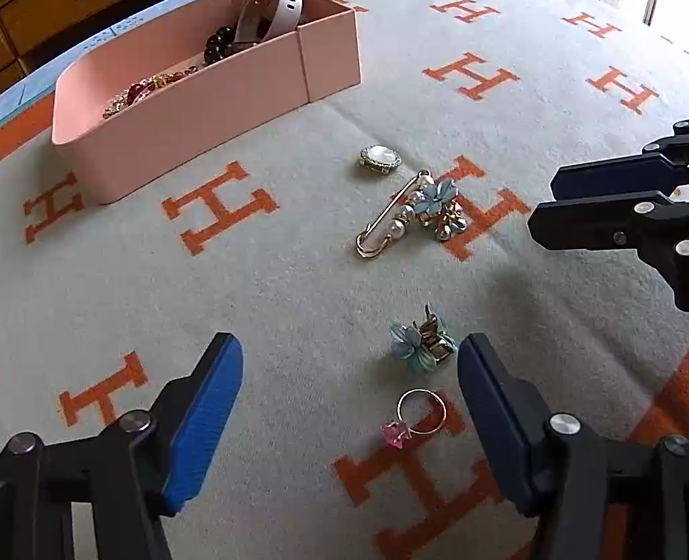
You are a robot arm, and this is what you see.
The surface at <92, 314> lies at roughly 16.5 cm from the camera.
Between the surface at <296, 146> and the surface at <281, 547>, the one more in the foreground is the surface at <281, 547>.
The depth at the surface at <474, 533> is 11.0 cm.
In this image, the depth of the surface at <40, 99> is roughly 28.9 cm.
Weighing the surface at <123, 132> against the surface at <602, 382> for camera distance, the nearer is the surface at <602, 382>.
